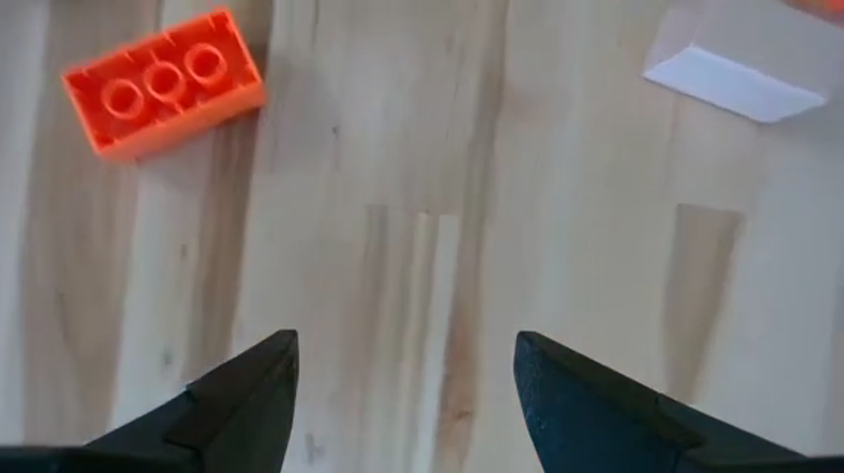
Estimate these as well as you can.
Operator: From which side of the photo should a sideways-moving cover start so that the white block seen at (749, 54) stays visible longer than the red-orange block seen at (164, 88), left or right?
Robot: Left.
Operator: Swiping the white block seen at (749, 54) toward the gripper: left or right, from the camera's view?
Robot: Left.
